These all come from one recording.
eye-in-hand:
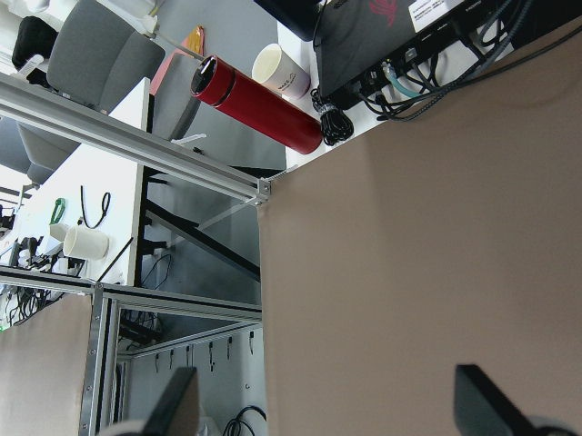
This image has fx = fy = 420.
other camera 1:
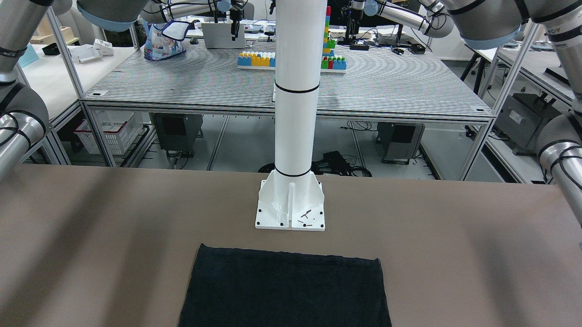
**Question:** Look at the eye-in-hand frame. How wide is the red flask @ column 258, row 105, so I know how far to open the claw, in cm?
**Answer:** 6.8cm

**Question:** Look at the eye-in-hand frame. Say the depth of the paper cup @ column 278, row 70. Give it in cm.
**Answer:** 75.3cm

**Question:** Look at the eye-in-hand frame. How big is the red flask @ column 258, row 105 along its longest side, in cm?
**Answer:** 23.7cm

